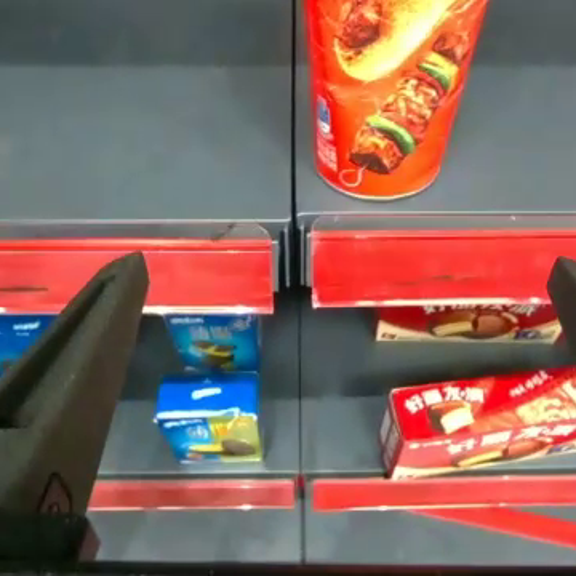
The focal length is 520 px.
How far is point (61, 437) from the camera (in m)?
0.079
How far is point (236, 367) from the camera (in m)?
0.581
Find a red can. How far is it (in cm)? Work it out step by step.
Position in the image: (389, 88)
Edges: (312, 100), (458, 100)
Span in pixels = 458 - 312 = 146 px
True span: about 6.4 cm
Depth = focal length * true span / span in pixels = 520 * 6.4 / 146 = 22.8 cm
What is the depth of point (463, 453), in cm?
51.4
